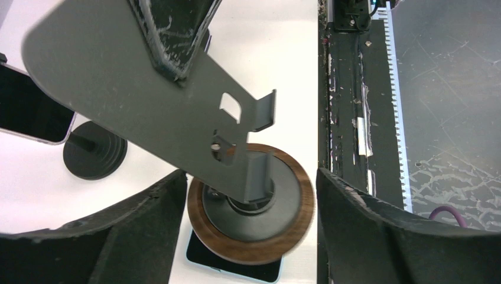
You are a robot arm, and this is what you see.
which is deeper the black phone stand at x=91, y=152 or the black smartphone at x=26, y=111 The black phone stand.
